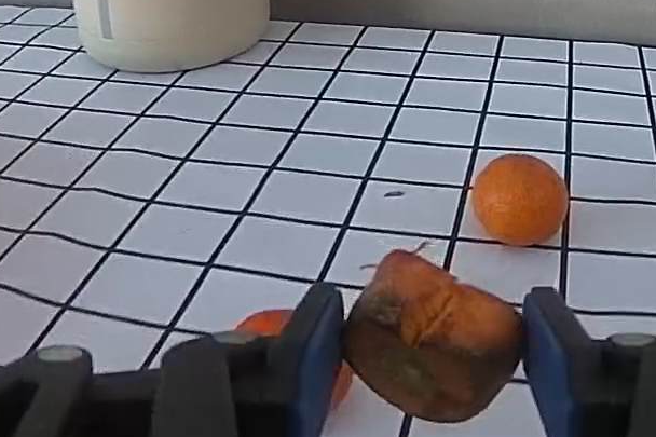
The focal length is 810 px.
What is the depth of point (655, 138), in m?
0.428
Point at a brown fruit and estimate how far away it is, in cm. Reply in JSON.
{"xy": [432, 343], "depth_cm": 12.8}
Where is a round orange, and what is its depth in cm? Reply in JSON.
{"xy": [516, 192], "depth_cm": 32.8}
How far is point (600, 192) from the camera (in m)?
0.379
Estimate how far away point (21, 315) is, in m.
0.287
